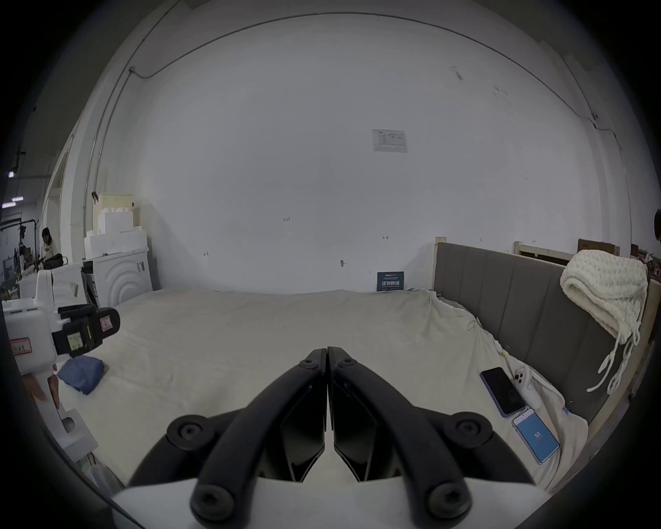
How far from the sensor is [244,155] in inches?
43.74

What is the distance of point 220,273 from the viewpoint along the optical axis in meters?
1.260

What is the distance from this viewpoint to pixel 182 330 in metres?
0.638

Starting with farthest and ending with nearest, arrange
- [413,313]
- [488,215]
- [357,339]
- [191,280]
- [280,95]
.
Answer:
[191,280] → [488,215] → [280,95] → [413,313] → [357,339]

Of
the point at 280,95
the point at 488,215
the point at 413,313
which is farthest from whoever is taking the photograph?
the point at 488,215

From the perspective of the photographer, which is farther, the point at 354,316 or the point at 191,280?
the point at 191,280

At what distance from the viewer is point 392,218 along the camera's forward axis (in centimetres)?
114.6

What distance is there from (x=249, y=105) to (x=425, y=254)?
5.331 ft

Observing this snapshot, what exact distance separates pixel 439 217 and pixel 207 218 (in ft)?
5.224

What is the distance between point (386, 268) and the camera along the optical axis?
120.0cm

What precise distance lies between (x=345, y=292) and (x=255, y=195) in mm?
845

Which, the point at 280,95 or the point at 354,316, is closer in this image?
the point at 354,316

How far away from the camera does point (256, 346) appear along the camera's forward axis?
1.958 feet

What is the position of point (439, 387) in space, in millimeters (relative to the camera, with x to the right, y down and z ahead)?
(267, 303, 374)

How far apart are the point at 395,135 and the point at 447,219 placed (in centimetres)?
64.9

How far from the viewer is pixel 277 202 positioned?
116.2cm

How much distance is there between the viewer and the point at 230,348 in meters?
0.569

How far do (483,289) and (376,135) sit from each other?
106.7cm

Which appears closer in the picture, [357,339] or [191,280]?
[357,339]

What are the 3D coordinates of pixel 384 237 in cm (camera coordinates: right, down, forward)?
(32.9, -17.2, 116.9)

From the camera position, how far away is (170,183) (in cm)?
116.1

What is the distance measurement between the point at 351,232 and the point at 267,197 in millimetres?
577

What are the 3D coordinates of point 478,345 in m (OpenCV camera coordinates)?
(0.474, 0.260, 0.477)
